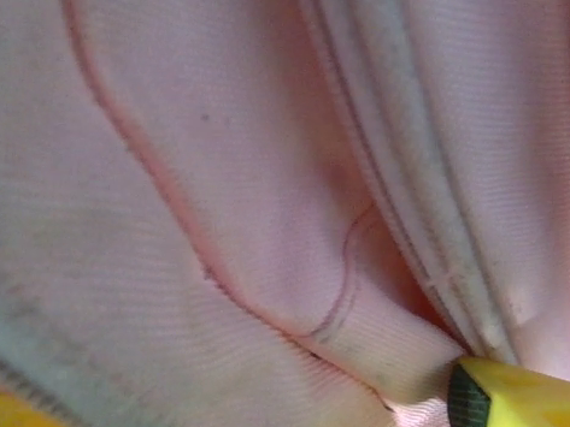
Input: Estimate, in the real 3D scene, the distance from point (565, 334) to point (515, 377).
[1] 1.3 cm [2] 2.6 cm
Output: 2
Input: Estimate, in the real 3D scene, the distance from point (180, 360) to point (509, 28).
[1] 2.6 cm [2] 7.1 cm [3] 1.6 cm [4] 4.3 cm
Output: 2
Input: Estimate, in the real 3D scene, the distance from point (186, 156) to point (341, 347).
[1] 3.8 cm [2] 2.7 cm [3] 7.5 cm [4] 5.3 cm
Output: 1
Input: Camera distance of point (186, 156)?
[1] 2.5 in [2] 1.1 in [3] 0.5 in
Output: 1
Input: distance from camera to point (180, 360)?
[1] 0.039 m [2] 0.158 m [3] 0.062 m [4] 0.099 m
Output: 3
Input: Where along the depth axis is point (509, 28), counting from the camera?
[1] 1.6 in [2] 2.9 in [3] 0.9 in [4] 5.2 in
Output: 2
